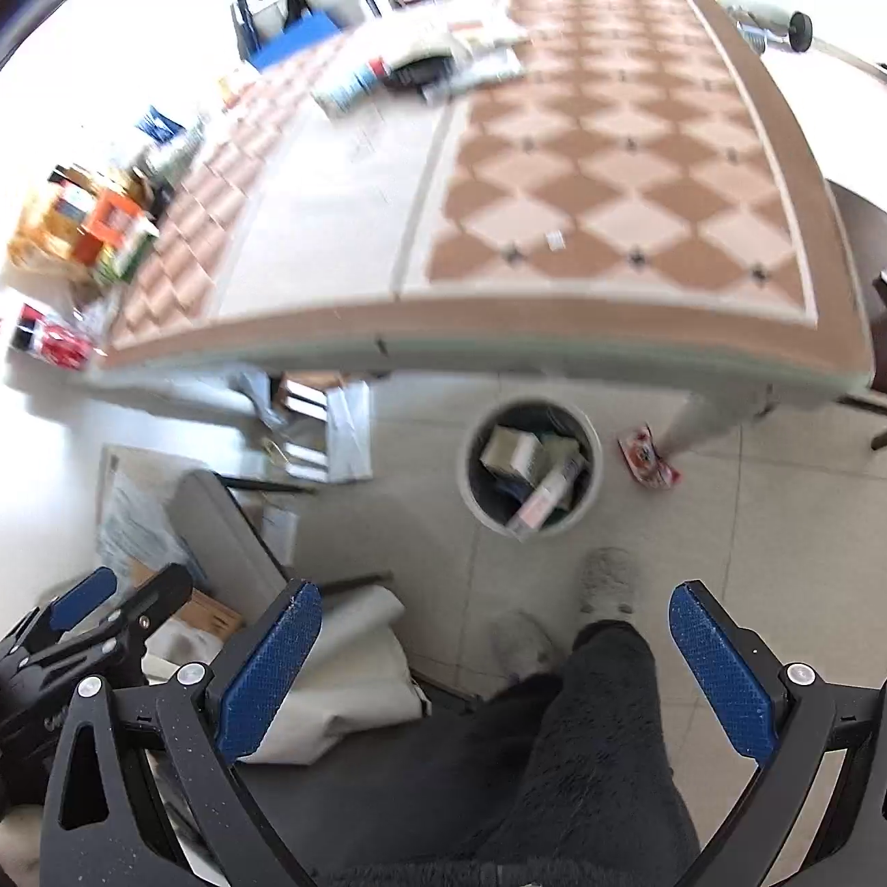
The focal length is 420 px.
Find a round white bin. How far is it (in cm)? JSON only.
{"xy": [475, 487], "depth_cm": 79.4}
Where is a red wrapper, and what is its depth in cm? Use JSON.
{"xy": [649, 456], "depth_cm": 91.3}
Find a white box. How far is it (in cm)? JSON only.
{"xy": [513, 451], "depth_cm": 77.7}
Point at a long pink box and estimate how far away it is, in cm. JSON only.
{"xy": [544, 497], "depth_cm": 71.1}
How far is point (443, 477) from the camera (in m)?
1.061
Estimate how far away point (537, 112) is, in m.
0.268
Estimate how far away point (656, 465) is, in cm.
90.5
